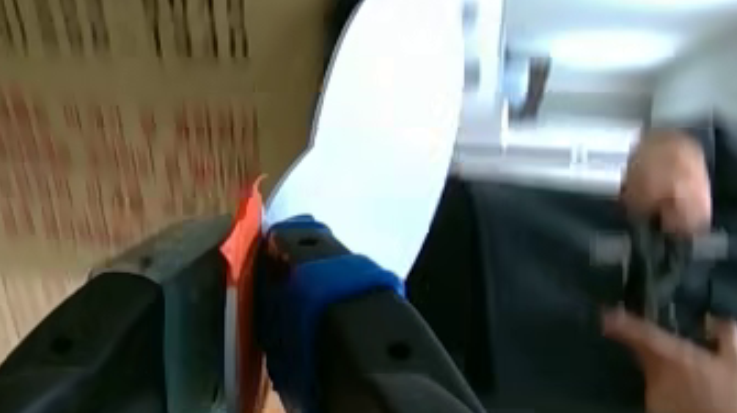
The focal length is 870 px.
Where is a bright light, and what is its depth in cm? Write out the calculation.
Location: (584, 51)
Opposite edges: (548, 50), (676, 50)
Apparent span = 676 - 548 = 128 px
Physical span ≈ 47.1 cm
Distance = focal length · physical span / apparent span = 870 · 47.1 / 128 = 320.1 cm
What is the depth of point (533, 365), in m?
0.969
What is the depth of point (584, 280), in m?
0.986
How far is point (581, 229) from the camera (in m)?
1.012
